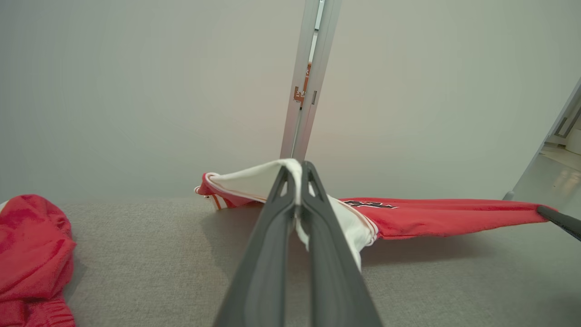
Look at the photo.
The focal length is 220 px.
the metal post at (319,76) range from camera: 55.3 cm.
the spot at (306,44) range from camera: 51.7 cm.
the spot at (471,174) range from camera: 79.4 cm.
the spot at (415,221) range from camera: 22.1 cm.
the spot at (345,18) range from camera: 50.6 cm.
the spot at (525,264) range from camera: 31.2 cm.
